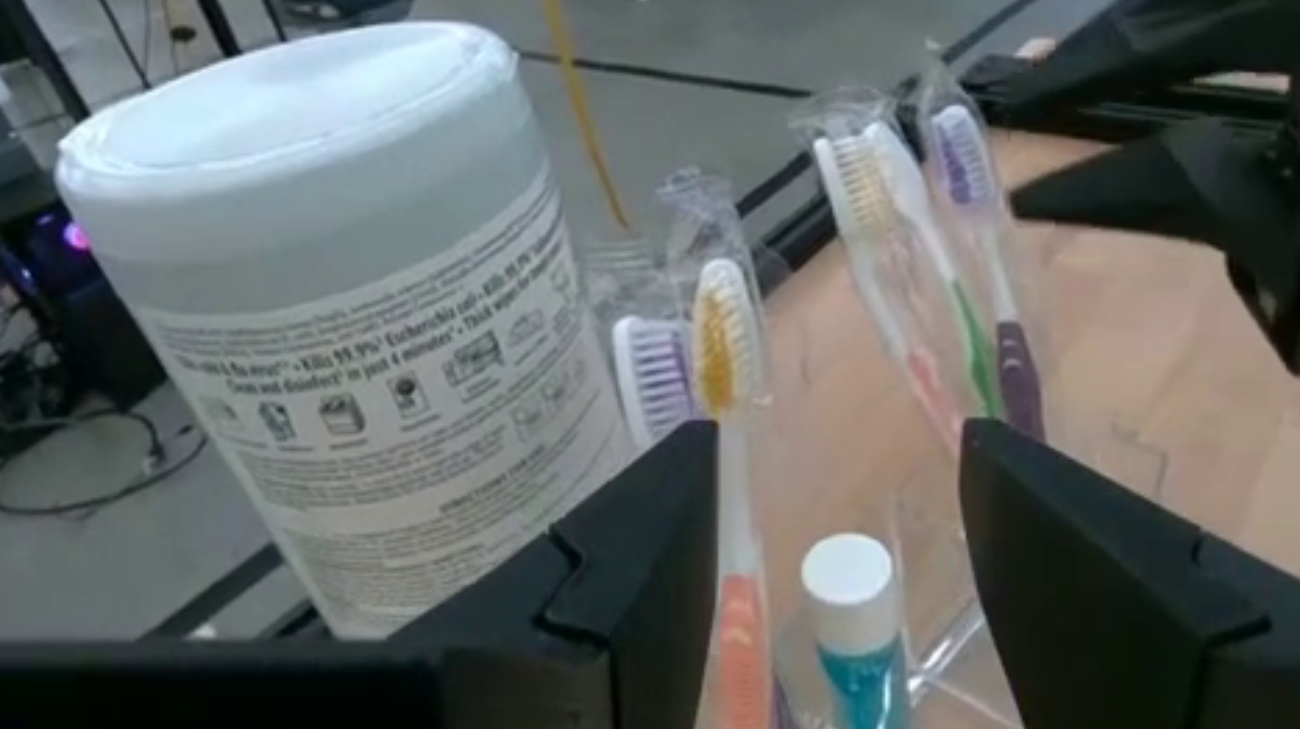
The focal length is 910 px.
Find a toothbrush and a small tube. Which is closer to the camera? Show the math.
Toothbrush: pixel (970, 173), depth: about 26.3 cm
Small tube: pixel (850, 594), depth: about 21.0 cm
Compare the depths: 21.0 < 26.3
Closer to the camera: small tube
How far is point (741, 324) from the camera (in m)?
0.168
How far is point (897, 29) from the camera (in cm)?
327.0
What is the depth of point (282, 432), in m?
0.201
